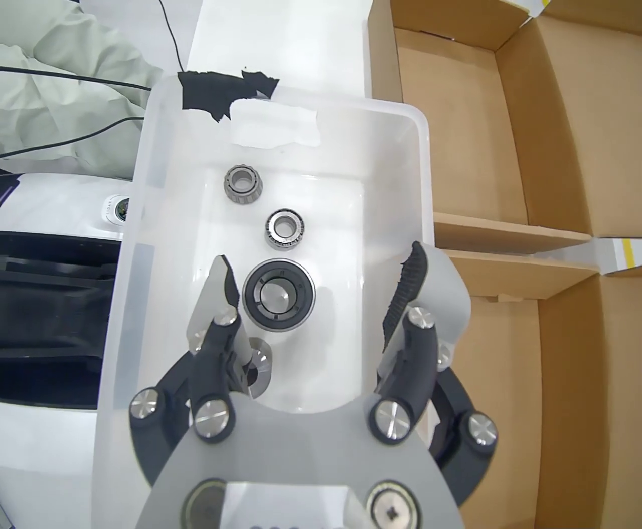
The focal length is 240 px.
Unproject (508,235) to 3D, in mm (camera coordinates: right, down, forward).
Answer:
(174, -18, 202)

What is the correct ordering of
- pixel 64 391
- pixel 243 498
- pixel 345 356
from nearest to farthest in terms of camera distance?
1. pixel 243 498
2. pixel 345 356
3. pixel 64 391

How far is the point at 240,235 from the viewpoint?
0.240 meters

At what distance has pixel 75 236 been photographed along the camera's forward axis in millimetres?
428

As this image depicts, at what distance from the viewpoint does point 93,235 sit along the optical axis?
1.422ft

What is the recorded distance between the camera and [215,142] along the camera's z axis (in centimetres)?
21.5

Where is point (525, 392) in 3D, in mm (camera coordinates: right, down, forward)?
(236, 150, 242)

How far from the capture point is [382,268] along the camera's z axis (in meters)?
0.216

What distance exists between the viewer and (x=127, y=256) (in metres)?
0.136

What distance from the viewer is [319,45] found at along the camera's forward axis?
291mm

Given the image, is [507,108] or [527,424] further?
[507,108]

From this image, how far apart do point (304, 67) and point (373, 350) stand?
33.0cm

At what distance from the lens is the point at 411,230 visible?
17.3cm

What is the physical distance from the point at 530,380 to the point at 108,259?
0.750 meters

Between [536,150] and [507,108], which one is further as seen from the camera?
[507,108]

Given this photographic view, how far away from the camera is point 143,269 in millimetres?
150

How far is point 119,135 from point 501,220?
2.109 ft

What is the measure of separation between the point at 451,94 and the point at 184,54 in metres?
1.150

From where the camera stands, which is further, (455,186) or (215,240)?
(455,186)

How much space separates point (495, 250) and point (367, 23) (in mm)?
336

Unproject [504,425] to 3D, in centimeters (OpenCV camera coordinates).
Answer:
(20.6, 18.0, 23.4)

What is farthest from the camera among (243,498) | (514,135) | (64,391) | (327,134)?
(64,391)

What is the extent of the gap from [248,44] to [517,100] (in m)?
0.355
